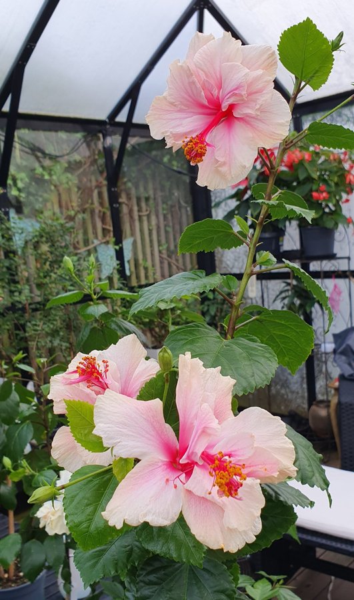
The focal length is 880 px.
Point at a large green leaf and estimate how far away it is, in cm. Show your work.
Position in the image: (227, 355)
Endpoints: (169, 333), (273, 373)
Apparent size = √((273 − 169)² + (373 − 333)²) = 111 px
Physical size ≈ 8.9 cm
Distance from the camera = focal length × physical size / apparent size = 880 × 8.9 / 111 = 70.6 cm
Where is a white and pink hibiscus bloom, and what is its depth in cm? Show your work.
Position in the image: (194, 459)
Endpoints: (94, 419), (292, 477)
Apparent size = √((292 − 94)² + (477 − 419)²) = 206 px
Physical size ≈ 13.6 cm
Distance from the camera = focal length × physical size / apparent size = 880 × 13.6 / 206 = 58.1 cm
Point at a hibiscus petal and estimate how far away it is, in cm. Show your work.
Position in the image: (134, 427)
Endpoints: (95, 405), (177, 451)
Apparent size = √((177 − 95)² + (451 − 405)²) = 94 px
Physical size ≈ 6.3 cm
Distance from the camera = focal length × physical size / apparent size = 880 × 6.3 / 94 = 59.0 cm
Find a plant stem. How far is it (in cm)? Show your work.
Position in the image: (84, 478)
Endpoints: (56, 489), (112, 466)
Apparent size = √((112 − 56)² + (489 − 466)²) = 61 px
Physical size ≈ 4.4 cm
Distance from the camera = focal length × physical size / apparent size = 880 × 4.4 / 61 = 63.5 cm
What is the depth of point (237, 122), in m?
0.684
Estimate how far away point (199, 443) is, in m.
0.580
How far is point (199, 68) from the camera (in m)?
0.665
